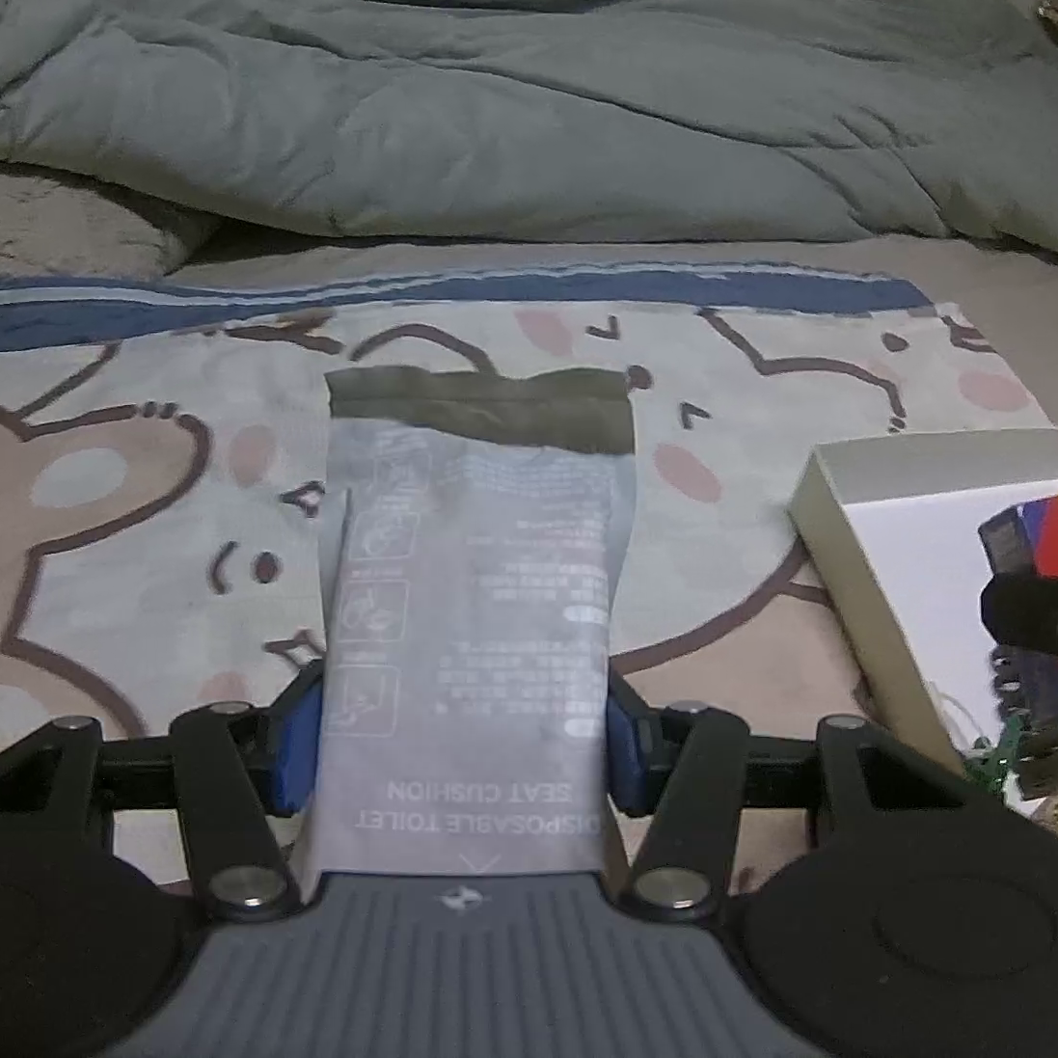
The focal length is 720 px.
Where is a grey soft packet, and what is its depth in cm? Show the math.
Position in the image: (479, 499)
Edge pixels: (326, 619), (608, 636)
Apparent span = √((608 - 326)² + (636 - 619)²) = 283 px
True span ≈ 5.3 cm
Distance = focal length × true span / apparent span = 720 × 5.3 / 283 = 13.5 cm
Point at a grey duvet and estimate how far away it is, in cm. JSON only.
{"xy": [313, 86], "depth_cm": 56.9}
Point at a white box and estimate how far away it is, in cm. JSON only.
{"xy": [886, 512], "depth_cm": 38.6}
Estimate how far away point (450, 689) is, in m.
0.12
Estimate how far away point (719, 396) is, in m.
0.46
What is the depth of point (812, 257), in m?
0.63
